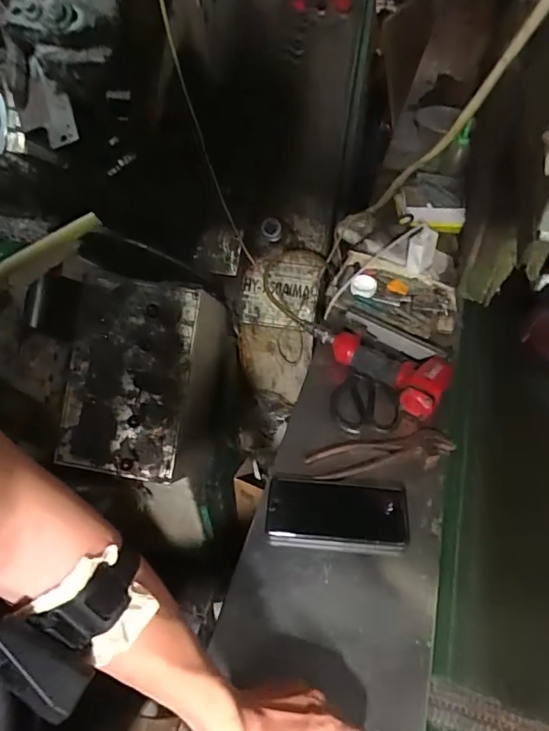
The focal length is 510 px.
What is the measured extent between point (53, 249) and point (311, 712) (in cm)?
75.3

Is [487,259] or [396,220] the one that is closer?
[487,259]

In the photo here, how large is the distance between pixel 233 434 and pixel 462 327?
625mm

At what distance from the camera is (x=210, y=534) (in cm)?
122.5

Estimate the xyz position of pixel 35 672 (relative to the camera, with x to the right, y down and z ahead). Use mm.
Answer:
(-148, 190, 315)

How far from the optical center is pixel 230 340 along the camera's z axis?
1.217m

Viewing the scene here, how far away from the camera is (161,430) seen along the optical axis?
89.1cm

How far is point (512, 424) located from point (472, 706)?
14.87 inches

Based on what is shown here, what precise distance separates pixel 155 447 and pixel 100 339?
0.227 metres

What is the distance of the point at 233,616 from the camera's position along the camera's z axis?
554 millimetres

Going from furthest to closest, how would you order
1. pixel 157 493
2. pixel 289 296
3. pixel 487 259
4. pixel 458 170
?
pixel 458 170 → pixel 289 296 → pixel 157 493 → pixel 487 259

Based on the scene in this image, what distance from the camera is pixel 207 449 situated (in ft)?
4.138

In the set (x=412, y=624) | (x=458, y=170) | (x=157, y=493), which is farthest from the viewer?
(x=458, y=170)

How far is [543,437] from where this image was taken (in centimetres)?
72.2

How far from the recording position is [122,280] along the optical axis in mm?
940

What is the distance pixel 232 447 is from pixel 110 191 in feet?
2.194

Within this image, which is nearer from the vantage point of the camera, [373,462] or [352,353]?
[373,462]

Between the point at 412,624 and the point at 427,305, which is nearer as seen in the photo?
the point at 412,624

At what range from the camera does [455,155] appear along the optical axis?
144.9cm

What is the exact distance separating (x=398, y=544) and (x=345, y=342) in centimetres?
30.4

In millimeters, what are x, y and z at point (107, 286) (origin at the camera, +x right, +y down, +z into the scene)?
(-306, -145, 935)

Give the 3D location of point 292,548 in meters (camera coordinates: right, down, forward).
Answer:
(0.020, 0.210, 0.586)

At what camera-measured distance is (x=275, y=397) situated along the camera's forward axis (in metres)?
1.359
